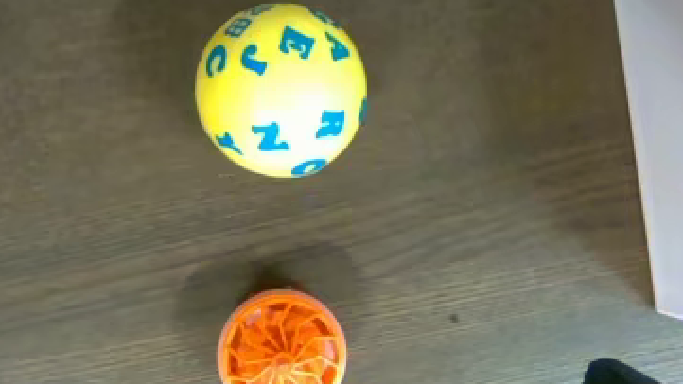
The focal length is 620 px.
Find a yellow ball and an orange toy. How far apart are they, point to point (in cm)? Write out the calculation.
Yellow ball: at (280, 80), depth ~ 21.1 cm
Orange toy: at (280, 354), depth ~ 24.0 cm
Difference across the image ~ 10.2 cm
Depth difference = 24.0 - 21.1 = 2.9 cm
Total distance = sqrt(difference across the image**2 + depth difference**2) = sqrt(10.2**2 + 2.9**2) = 10.6 cm
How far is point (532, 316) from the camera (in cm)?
27.5
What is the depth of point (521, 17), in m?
0.280
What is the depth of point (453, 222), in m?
0.275
